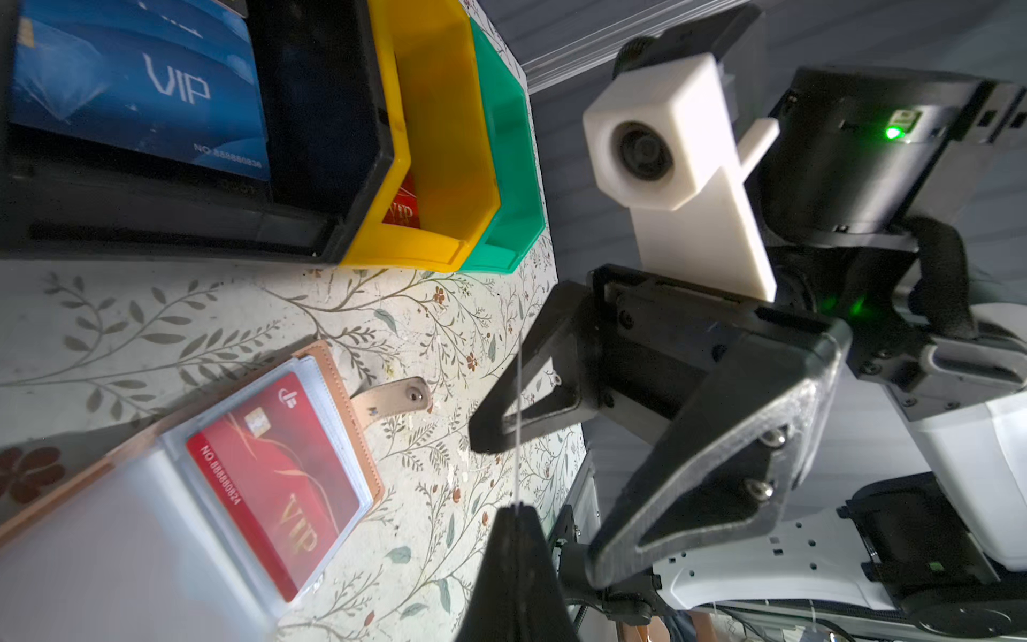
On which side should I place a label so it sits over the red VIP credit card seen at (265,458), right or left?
left
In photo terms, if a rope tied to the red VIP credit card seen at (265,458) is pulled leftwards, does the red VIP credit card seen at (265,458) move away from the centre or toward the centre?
away from the centre
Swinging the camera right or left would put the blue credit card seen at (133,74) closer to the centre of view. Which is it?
left
